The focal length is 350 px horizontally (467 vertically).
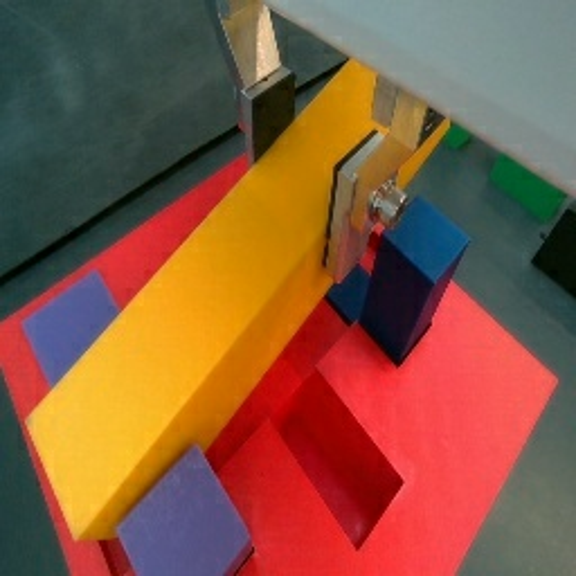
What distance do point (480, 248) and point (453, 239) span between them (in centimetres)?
17.7

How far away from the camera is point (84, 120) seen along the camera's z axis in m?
0.301

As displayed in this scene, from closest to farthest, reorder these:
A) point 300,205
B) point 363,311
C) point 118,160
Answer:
point 300,205 → point 363,311 → point 118,160

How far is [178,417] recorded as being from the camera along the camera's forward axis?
0.351ft

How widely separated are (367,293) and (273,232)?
0.270 ft

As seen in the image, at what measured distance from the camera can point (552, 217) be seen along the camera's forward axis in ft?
1.070

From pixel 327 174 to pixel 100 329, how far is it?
0.312 feet

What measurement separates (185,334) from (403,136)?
79mm

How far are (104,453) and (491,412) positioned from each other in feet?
0.596

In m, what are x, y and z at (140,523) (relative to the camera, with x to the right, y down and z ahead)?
(-0.043, 0.053, 0.107)

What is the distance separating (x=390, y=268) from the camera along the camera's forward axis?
16.6 cm

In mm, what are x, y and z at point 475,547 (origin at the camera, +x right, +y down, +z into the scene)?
(113, 112, 203)

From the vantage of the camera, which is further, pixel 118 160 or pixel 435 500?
pixel 118 160

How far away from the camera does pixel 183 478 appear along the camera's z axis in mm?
114

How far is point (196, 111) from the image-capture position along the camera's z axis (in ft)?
1.145

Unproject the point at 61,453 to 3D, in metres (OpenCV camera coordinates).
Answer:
(-0.063, 0.035, 0.101)

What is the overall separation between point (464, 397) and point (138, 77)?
1.068 ft

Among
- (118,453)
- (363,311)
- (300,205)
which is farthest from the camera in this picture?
(363,311)

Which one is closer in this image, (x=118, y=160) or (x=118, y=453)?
(x=118, y=453)

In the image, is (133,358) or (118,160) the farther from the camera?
(118,160)

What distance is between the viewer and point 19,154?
0.280 meters

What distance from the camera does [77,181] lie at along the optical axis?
0.302 meters

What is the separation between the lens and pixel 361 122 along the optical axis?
141 mm
